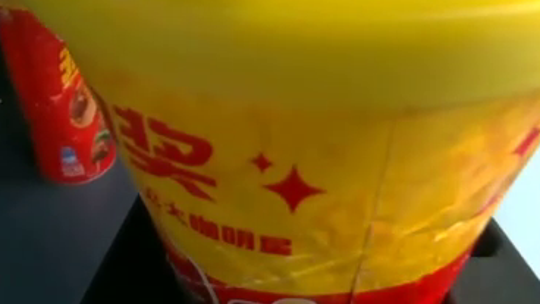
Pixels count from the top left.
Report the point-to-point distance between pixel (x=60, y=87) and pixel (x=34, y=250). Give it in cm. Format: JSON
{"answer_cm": 12.6}
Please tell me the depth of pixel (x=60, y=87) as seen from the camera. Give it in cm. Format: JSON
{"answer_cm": 27.3}
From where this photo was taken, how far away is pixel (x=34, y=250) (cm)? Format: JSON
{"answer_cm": 33.0}
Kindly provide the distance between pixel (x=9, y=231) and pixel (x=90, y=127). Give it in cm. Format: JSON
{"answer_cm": 9.8}
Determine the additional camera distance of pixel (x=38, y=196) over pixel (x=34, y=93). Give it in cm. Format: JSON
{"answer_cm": 8.7}
